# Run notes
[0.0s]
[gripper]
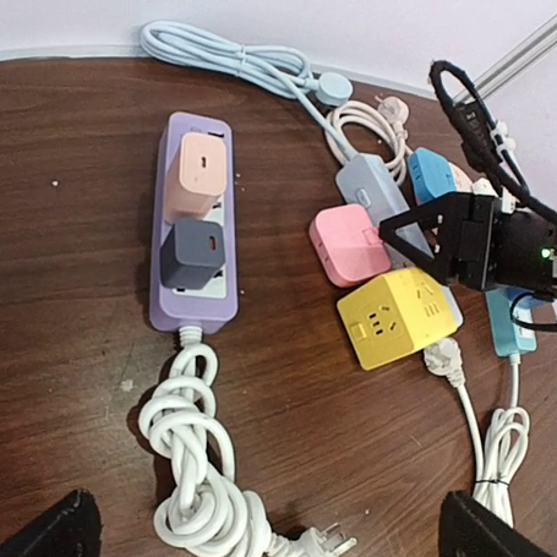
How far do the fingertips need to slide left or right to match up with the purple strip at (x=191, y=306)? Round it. 0.05 m to the left
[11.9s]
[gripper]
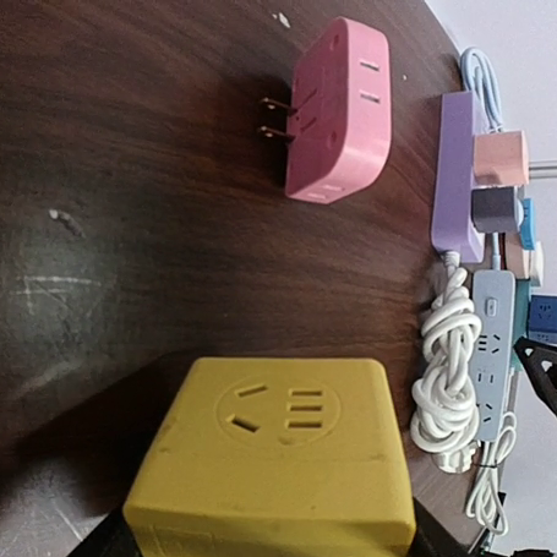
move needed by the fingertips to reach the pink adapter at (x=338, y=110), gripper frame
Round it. 0.02 m to the right, then 0.09 m up, then 0.07 m forward
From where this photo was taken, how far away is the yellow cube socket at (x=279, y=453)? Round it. 0.08 m
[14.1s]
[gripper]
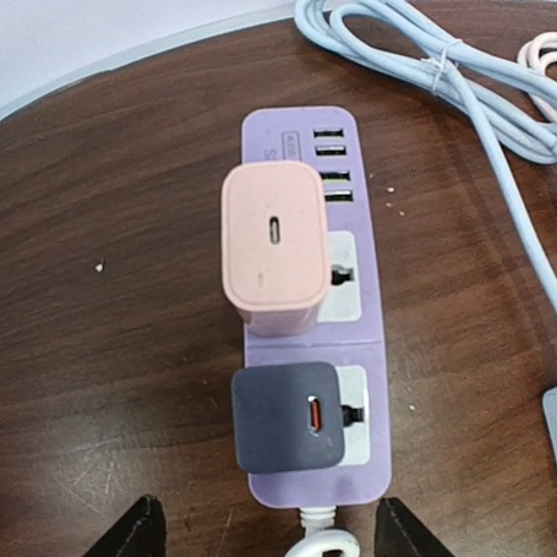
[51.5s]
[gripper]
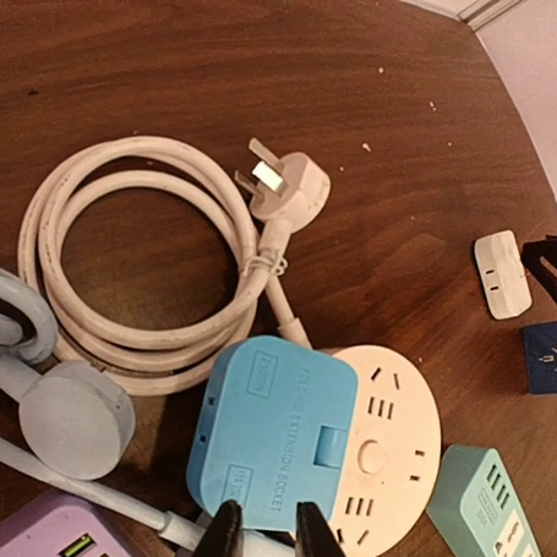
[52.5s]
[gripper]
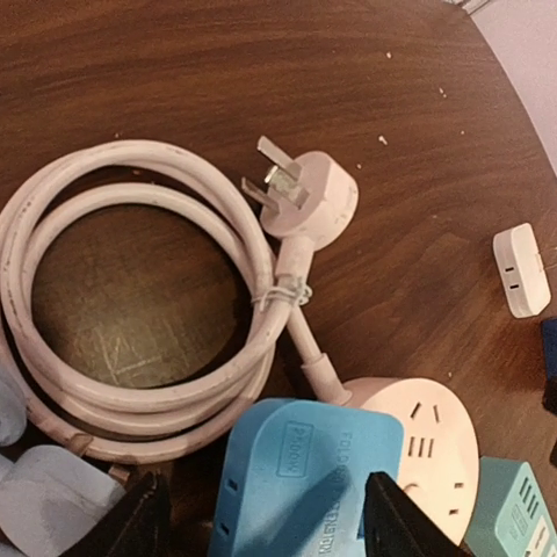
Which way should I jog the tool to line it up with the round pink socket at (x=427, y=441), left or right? Right
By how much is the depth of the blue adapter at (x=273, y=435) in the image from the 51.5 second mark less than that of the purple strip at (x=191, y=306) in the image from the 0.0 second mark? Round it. 0.11 m
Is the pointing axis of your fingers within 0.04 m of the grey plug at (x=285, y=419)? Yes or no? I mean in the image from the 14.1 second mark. Yes
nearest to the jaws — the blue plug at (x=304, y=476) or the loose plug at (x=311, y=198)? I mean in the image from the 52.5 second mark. The blue plug
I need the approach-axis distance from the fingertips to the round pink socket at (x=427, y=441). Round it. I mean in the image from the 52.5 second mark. 0.04 m
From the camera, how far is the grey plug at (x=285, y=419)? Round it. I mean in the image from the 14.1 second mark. 0.10 m
